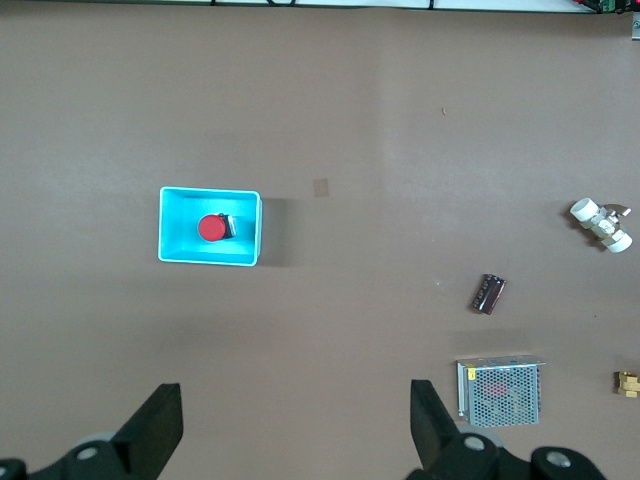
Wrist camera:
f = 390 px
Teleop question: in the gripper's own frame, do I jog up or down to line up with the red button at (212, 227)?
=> The gripper should go up.
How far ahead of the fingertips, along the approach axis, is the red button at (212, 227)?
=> About 39.1 cm along the axis.
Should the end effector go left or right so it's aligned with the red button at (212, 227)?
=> From what I can see, left.
